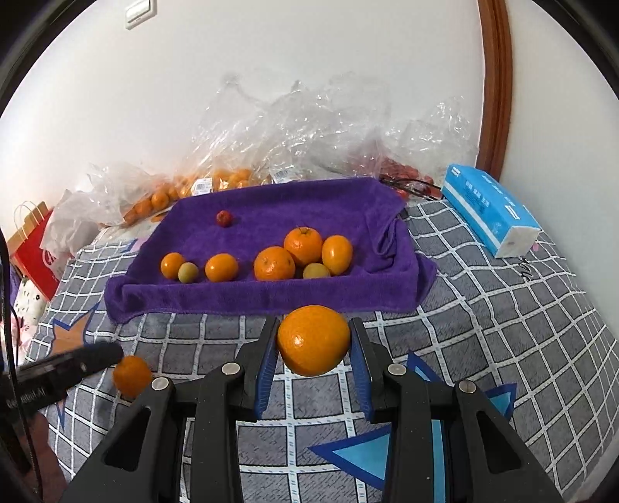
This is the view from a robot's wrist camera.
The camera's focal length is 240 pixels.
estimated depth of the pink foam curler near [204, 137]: not in frame
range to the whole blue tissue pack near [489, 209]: 24 cm
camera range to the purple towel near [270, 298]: 21 cm
